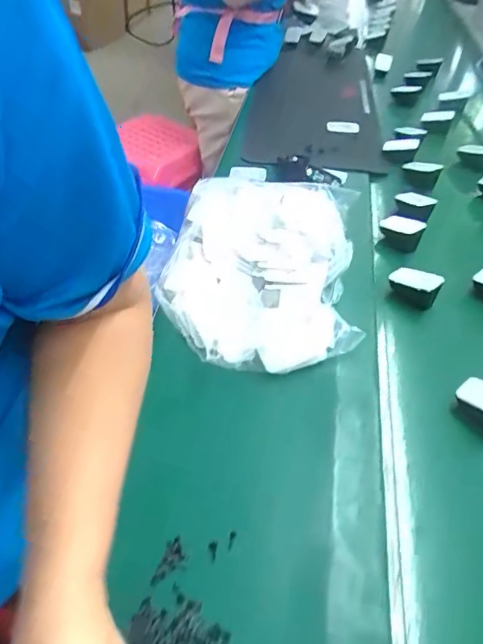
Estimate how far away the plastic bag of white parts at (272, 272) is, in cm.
66.0
